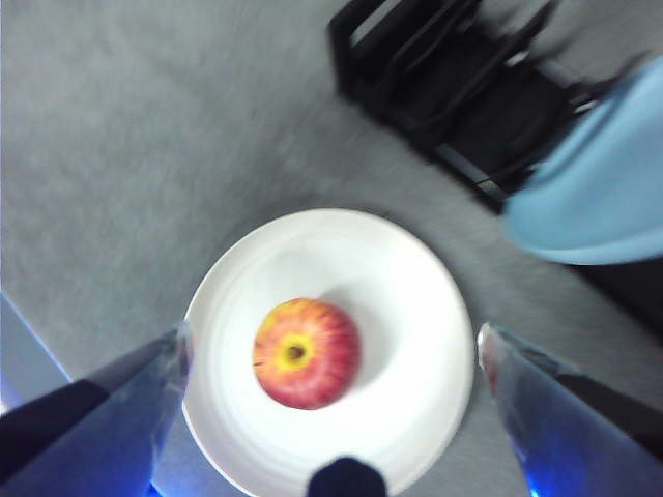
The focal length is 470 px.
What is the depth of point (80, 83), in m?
0.426
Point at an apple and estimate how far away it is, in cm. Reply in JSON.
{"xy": [307, 341], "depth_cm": 27.6}
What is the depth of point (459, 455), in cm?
31.5
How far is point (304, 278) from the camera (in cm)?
35.7
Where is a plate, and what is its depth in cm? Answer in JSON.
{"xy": [350, 259], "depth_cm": 35.2}
